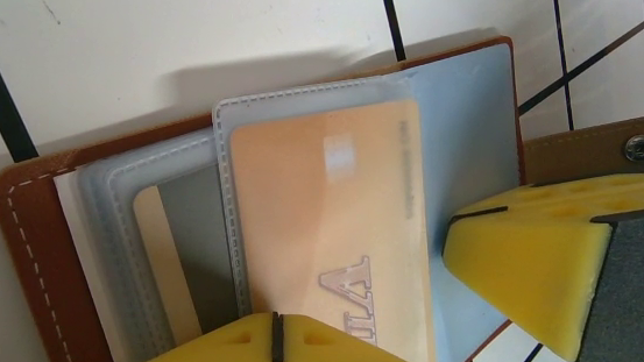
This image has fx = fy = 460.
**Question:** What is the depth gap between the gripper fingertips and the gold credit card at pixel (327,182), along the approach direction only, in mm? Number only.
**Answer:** 19

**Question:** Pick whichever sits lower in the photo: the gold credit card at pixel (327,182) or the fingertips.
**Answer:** the fingertips

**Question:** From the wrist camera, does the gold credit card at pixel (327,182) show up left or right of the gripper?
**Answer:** right

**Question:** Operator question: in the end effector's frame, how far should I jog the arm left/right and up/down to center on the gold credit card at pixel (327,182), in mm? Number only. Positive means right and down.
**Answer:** (11, -26)

